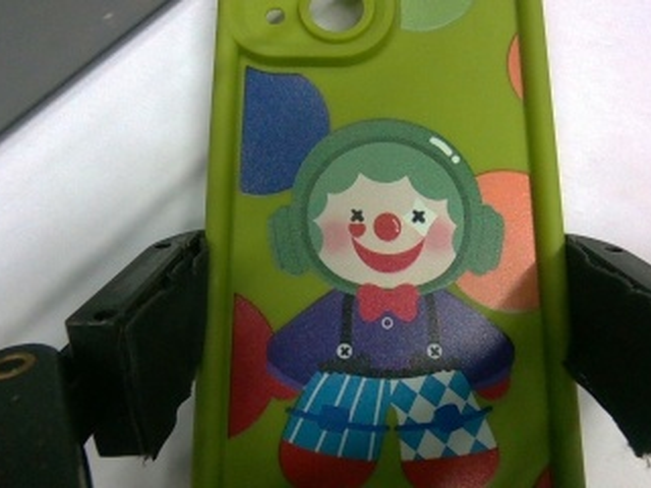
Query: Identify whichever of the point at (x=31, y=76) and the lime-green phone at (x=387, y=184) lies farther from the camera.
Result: The point at (x=31, y=76).
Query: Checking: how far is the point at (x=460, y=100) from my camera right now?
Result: About 3.5 in.
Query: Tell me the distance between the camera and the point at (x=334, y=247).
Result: About 3.3 in.
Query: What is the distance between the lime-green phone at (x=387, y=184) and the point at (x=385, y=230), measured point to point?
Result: About 0.4 in.
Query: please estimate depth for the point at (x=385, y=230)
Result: About 3.3 in.
